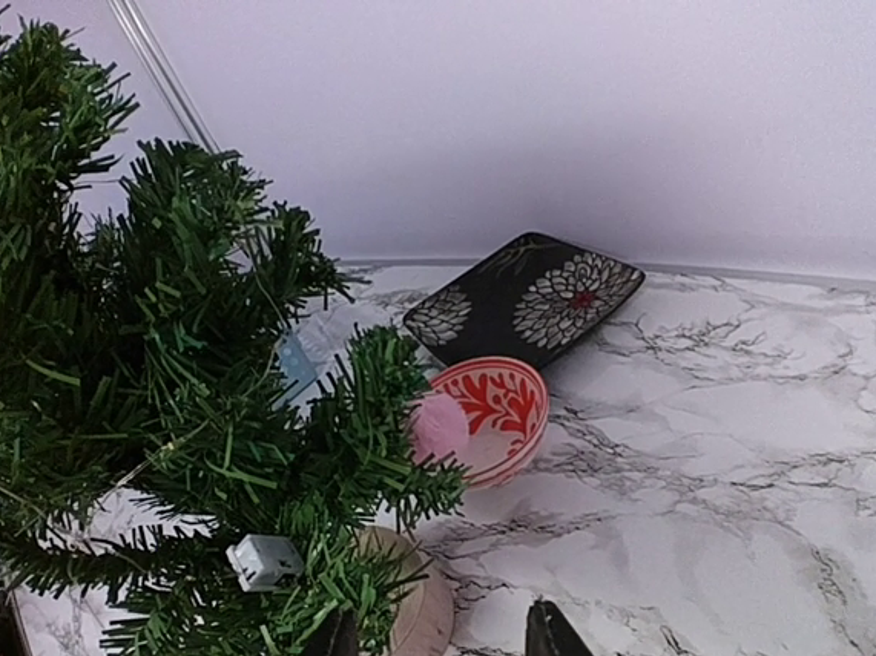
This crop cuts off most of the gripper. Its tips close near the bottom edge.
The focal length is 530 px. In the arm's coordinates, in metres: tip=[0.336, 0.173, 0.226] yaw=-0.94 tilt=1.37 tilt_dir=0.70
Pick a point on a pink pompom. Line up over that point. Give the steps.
Pink pompom: pixel (441, 428)
Spot straight below the gripper: below the image
Gap right in the image ≈ -0.039 m
Gap up in the image ≈ 0.172 m
Image right, in the arm's axes = (cos(yaw), sin(yaw)) = (cos(-0.94), sin(-0.94)) = (0.590, -0.808)
Image up, in the arm's axes = (-sin(yaw), cos(yaw)) = (0.808, 0.590)
Move = gap right · image right + gap up · image up = -0.039 · (0.590, -0.808) + 0.172 · (0.808, 0.590) = (0.116, 0.133) m
Goal = tip + move = (0.336, 0.173) + (0.116, 0.133) = (0.452, 0.306) m
Length of the move = √(0.116² + 0.133²) = 0.176 m
Lined up to begin with (within 0.02 m)? 0.176 ≥ 0.02, so no
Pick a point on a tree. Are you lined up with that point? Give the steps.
Tree: pixel (120, 337)
Spot straight below the gripper: below the image
Gap right in the image ≈ -0.090 m
Gap up in the image ≈ 0.083 m
Image right, in the arm's axes = (cos(yaw), sin(yaw)) = (cos(-0.94), sin(-0.94)) = (0.590, -0.808)
Image up, in the arm's axes = (-sin(yaw), cos(yaw)) = (0.808, 0.590)
Move = gap right · image right + gap up · image up = -0.090 · (0.590, -0.808) + 0.083 · (0.808, 0.590) = (0.014, 0.122) m
Goal = tip + move = (0.336, 0.173) + (0.014, 0.122) = (0.350, 0.295) m
Length of the move = √(0.014² + 0.122²) = 0.123 m
Lined up (within 0.02 m)? 0.123 ≥ 0.02, so no
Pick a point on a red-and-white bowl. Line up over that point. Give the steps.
Red-and-white bowl: pixel (502, 394)
Spot straight below the gripper: below the image
Gap right in the image ≈ -0.014 m
Gap up in the image ≈ 0.268 m
Image right, in the arm's axes = (cos(yaw), sin(yaw)) = (cos(-0.94), sin(-0.94)) = (0.590, -0.808)
Image up, in the arm's axes = (-sin(yaw), cos(yaw)) = (0.808, 0.590)
Move = gap right · image right + gap up · image up = -0.014 · (0.590, -0.808) + 0.268 · (0.808, 0.590) = (0.208, 0.169) m
Goal = tip + move = (0.336, 0.173) + (0.208, 0.169) = (0.544, 0.342) m
Length of the move = √(0.208² + 0.169²) = 0.268 m
Lined up to begin with (within 0.02 m)? 0.268 ≥ 0.02, so no
